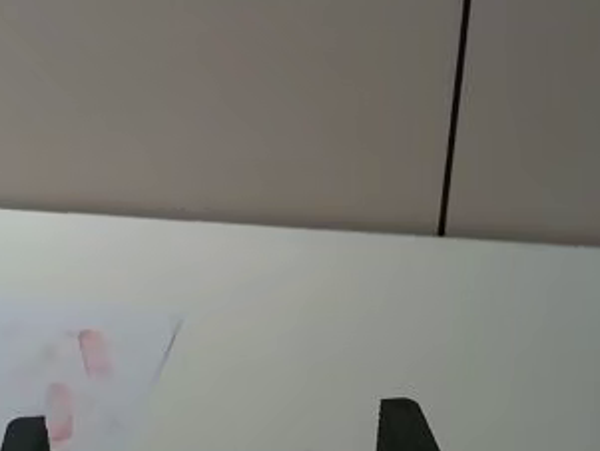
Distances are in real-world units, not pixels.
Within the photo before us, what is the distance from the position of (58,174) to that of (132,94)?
0.083 metres

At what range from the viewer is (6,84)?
49.5 centimetres

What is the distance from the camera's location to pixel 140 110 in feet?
1.626

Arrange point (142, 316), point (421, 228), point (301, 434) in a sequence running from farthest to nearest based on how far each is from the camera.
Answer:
1. point (421, 228)
2. point (142, 316)
3. point (301, 434)

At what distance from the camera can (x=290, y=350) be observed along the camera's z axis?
40.9 cm

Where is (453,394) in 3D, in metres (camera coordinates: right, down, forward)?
(0.072, 0.080, 0.385)

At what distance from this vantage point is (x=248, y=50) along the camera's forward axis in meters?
0.470

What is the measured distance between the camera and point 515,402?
38.3 centimetres

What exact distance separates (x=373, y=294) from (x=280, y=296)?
0.053 meters

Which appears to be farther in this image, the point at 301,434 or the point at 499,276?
the point at 499,276

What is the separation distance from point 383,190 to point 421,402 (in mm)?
163

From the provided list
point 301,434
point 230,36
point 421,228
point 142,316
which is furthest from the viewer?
point 421,228

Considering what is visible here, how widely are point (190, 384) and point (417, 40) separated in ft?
0.758

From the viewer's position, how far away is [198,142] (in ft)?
1.649

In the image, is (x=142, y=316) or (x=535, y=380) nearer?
(x=535, y=380)

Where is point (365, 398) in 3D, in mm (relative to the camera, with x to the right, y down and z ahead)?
(31, 82, 382)

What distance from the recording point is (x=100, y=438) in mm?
353

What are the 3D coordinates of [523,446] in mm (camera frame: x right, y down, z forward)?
(97, 97, 359)

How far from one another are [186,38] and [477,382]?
0.255 metres

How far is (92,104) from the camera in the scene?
497mm

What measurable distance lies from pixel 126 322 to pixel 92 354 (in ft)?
0.101

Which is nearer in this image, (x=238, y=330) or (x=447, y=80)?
(x=238, y=330)

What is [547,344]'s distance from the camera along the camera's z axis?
0.418 m
